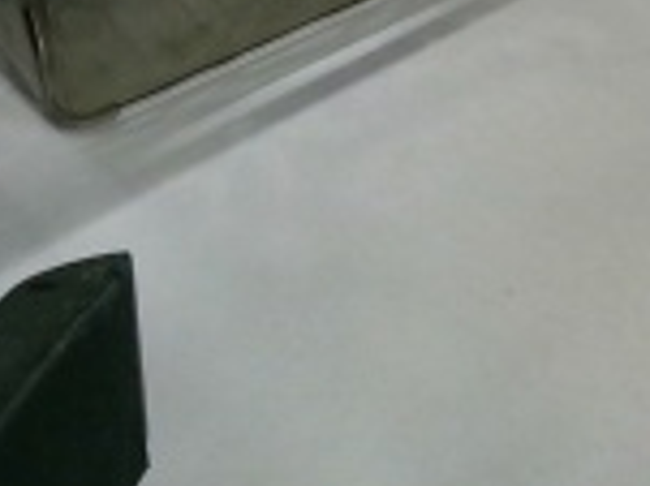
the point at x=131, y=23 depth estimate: 8.6 in
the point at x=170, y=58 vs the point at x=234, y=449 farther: the point at x=170, y=58
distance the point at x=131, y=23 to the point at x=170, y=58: 0.7 in
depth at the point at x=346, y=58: 10.1 in
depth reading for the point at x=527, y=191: 8.9 in
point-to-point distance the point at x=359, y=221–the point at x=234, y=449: 2.5 in
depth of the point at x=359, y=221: 8.5 in
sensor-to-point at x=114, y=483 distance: 3.6 in
